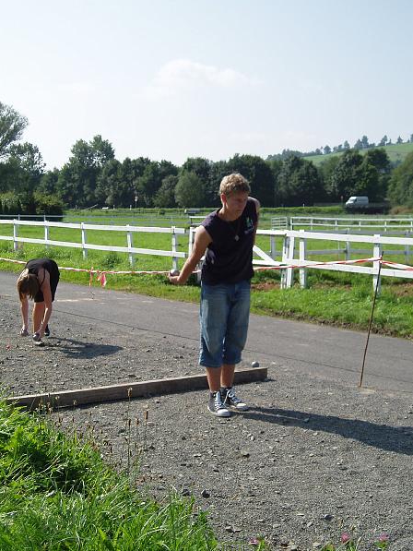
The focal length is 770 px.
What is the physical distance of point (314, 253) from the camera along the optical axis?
19.7 m

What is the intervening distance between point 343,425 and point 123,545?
312cm

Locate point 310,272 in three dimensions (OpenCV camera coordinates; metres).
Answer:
(2.33, -0.06, 17.36)

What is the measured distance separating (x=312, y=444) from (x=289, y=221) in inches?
1493

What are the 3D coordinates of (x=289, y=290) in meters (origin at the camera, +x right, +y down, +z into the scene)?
(1.51, 0.27, 14.19)

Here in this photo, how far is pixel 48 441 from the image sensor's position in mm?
4899

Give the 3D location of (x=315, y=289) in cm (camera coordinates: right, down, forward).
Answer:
(204, 26, 1442)

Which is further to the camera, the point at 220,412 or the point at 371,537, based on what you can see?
the point at 220,412

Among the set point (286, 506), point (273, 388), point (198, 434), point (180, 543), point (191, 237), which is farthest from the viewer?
point (191, 237)

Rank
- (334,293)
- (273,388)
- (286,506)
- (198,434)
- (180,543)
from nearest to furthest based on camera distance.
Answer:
(180,543)
(286,506)
(198,434)
(273,388)
(334,293)

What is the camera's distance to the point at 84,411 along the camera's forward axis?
639 centimetres

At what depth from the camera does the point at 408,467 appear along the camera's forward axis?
17.2 ft

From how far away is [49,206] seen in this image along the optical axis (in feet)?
212

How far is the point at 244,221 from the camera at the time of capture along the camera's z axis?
6281mm

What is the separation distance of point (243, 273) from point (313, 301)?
6620 millimetres

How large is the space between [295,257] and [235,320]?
15.6 metres

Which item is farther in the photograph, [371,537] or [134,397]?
[134,397]

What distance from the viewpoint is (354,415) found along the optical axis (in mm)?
6473

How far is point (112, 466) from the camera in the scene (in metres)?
4.83

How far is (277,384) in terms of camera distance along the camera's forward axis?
758 cm

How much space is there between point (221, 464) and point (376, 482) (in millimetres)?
1012

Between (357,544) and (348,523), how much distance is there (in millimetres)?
311
